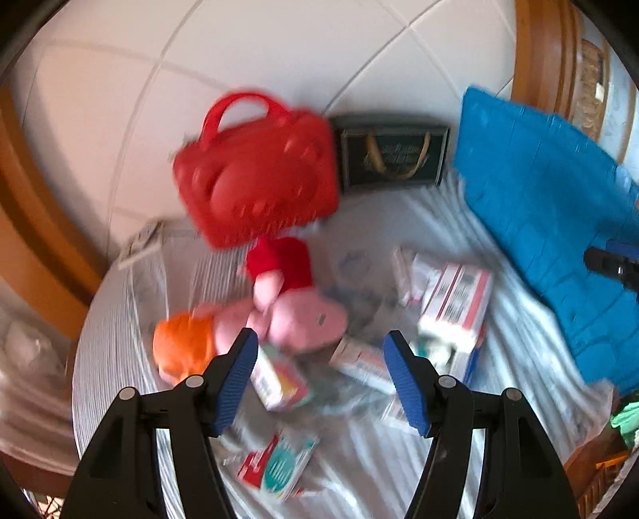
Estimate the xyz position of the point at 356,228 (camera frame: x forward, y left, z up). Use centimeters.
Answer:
(48.1, -7.5, 8.2)

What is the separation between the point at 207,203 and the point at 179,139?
0.801 feet

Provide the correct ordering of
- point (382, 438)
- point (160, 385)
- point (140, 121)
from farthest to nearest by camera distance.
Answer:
1. point (140, 121)
2. point (160, 385)
3. point (382, 438)

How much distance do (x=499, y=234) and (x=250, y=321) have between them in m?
0.457

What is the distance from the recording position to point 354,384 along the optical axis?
0.299 metres

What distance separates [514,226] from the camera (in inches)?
12.54

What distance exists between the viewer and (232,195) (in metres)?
0.342

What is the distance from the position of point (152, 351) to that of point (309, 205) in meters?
0.380

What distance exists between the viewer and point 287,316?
29.4 cm

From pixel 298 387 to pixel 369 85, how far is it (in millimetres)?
617

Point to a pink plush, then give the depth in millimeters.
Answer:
(304, 318), 299 millimeters

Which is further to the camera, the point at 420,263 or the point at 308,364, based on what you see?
the point at 420,263

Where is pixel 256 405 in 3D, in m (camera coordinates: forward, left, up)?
(0.252, 0.072, -0.159)

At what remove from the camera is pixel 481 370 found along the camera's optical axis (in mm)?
279

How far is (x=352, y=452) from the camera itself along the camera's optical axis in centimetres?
24.2

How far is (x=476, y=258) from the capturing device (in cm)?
39.2

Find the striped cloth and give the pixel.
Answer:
(399, 458)

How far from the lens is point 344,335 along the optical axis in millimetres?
326
